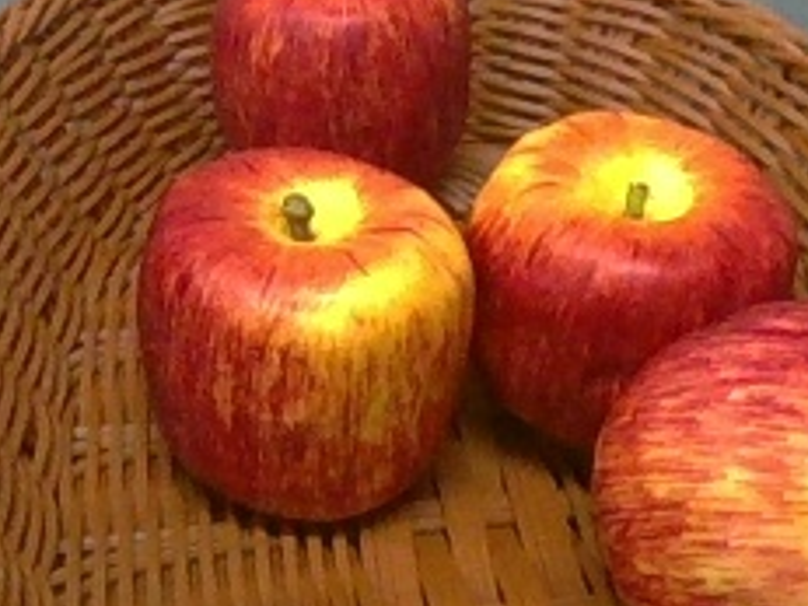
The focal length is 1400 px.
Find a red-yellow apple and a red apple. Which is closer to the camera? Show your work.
Red-yellow apple: at (785, 460), depth ≈ 21.7 cm
Red apple: at (302, 278), depth ≈ 26.2 cm
Compare the depths: 21.7 < 26.2
Answer: red-yellow apple
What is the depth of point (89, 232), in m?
0.367
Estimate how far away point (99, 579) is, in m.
0.274
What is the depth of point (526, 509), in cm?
29.3
